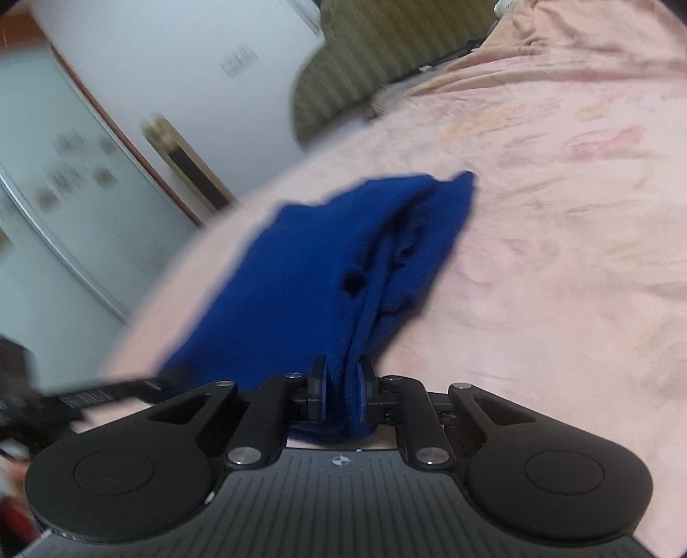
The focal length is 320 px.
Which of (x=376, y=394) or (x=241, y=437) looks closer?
(x=241, y=437)

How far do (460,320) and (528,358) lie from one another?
4.8 cm

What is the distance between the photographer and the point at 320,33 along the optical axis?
1117 mm

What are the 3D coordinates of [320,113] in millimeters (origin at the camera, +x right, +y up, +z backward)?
(-89, 801, -1321)

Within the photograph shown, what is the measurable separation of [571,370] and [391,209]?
157 millimetres

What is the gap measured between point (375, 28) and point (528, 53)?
3.394 ft

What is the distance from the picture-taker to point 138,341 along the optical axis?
1.814ft

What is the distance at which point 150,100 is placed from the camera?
1.244m

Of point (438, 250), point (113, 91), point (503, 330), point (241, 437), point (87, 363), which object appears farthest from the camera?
point (113, 91)

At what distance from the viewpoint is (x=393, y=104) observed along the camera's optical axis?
0.888 meters

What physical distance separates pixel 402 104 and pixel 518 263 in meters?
0.615

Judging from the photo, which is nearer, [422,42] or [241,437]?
[241,437]

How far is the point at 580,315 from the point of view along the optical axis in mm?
119

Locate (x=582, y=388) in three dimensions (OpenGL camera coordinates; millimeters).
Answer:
(99, -41, -98)

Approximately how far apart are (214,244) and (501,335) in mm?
655

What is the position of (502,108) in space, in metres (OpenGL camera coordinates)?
(0.201, 0.222, -0.314)

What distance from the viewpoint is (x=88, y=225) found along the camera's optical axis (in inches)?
39.59

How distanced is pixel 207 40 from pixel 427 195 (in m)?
1.568

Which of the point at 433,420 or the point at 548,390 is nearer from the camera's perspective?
the point at 433,420

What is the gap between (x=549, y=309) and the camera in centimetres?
13.3

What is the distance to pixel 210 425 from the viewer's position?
0.067 m

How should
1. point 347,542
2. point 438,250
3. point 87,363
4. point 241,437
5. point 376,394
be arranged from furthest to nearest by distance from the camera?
point 87,363, point 438,250, point 376,394, point 241,437, point 347,542

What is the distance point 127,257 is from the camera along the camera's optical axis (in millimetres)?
1146
